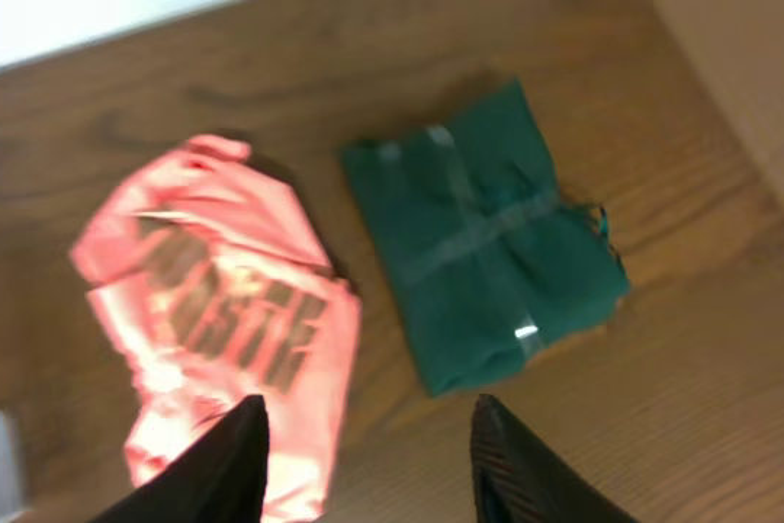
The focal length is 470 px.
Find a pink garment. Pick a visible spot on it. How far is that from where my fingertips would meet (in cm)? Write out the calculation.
Where the fingertips would meet: at (369, 432), depth ~ 9.5 cm
Pink garment: at (227, 313), depth ~ 27.9 cm
Ahead = object depth - fingertip depth = 27.9 - 9.5 = 18.4 cm
Right of the fingertips ~ -8.5 cm
Down from the fingertips ~ -0.3 cm
Total distance = sqrt(ahead**2 + right**2 + down**2) = sqrt(18.4**2 + (-8.5)**2 + (-0.3)**2) = 20.3 cm
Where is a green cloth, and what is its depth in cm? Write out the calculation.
Pixel: (501, 263)
Opposite edges: (446, 124), (534, 354)
Size in pixels = sqrt((534 - 446)**2 + (354 - 124)**2) = 246 px
Actual size ~ 15.9 cm
Depth = focal length * actual size / size in pixels = 470 * 15.9 / 246 = 30.4 cm
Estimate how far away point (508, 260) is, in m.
0.298
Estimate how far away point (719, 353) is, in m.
0.328
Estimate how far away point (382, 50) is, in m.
0.378
